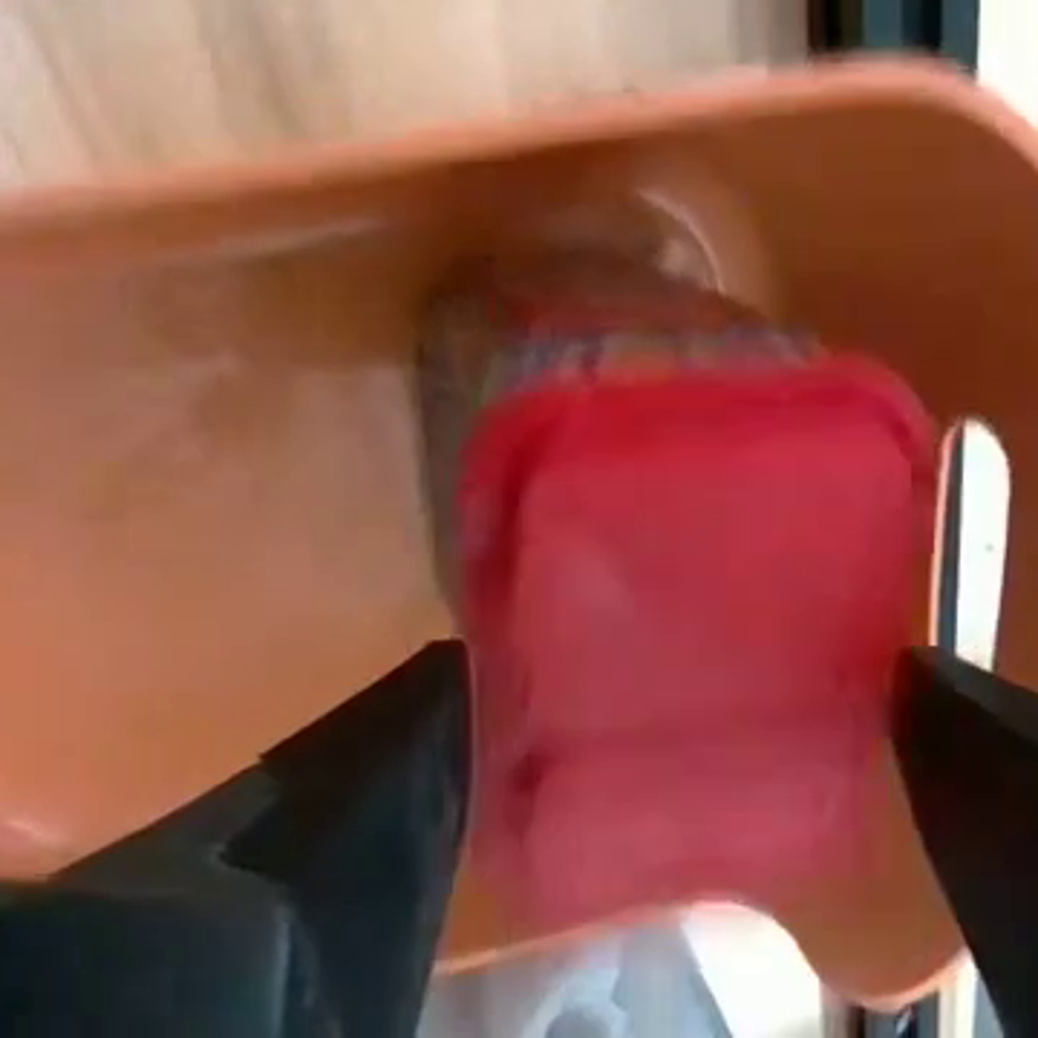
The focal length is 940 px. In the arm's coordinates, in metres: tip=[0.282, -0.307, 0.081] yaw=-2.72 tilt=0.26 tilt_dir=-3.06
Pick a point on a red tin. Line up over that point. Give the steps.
Red tin: pixel (679, 621)
Spot straight below the gripper: (692, 682)
Error right in the picture ≈ -0.004 m
Error up in the picture ≈ 0.013 m
Picture right, in the arm's axes = (cos(yaw), sin(yaw)) = (cos(-2.72), sin(-2.72)) = (-0.912, -0.409)
Picture up, in the arm's axes = (-sin(yaw), cos(yaw)) = (0.409, -0.912)
Move = error right × picture right + error up × picture up = -0.004 × (-0.912, -0.409) + 0.013 × (0.409, -0.912) = (0.009, -0.010) m
New position = tip + move = (0.282, -0.307) + (0.009, -0.010) = (0.291, -0.317) m
Distance to move = √(0.009² + (-0.010)²) = 0.013 m
Lined up before moving (within 0.02 m)? 0.013 < 0.02, so yes
